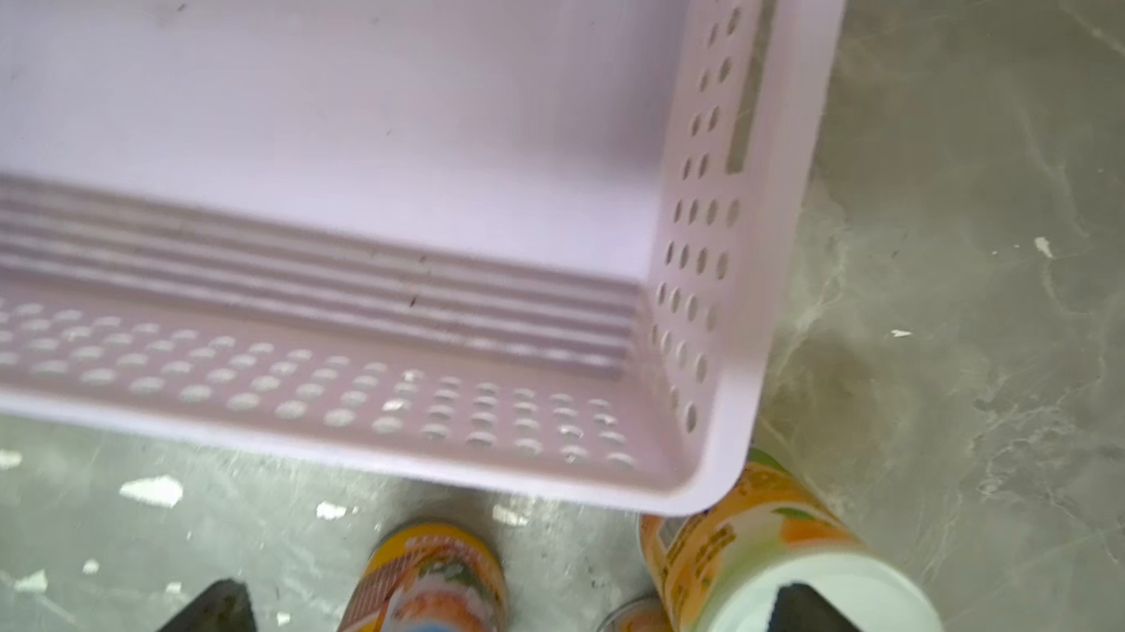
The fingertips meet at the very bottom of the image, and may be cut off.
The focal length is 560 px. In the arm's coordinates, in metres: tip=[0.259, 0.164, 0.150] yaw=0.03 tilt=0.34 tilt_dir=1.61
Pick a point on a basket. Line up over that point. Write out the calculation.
Basket: at (240, 123)
Spot straight below the gripper: (502, 444)
Gap right in the picture: about -0.107 m
Gap up in the picture: about 0.098 m
Picture right, in the arm's axes = (cos(yaw), sin(yaw)) = (cos(0.03), sin(0.03)) = (1.000, 0.030)
Picture up, in the arm's axes = (-sin(yaw), cos(yaw)) = (-0.030, 1.000)
Move = gap right * picture right + gap up * picture up = -0.107 * (1.000, 0.030) + 0.098 * (-0.030, 1.000) = (-0.110, 0.095) m
Target = tip + move = (0.259, 0.164) + (-0.110, 0.095) = (0.149, 0.259) m
Length of the move = sqrt((-0.110)^2 + 0.095^2) = 0.145 m
Lined up already (within 0.02 m)? 0.145 >= 0.02, so no
